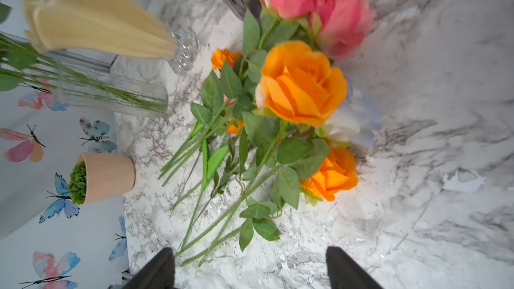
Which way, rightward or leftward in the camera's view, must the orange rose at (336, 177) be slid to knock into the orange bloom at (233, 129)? leftward
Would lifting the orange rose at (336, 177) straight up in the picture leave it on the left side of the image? no
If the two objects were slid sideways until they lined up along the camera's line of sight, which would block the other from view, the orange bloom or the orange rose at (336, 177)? the orange rose
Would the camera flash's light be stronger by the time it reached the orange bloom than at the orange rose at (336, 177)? no
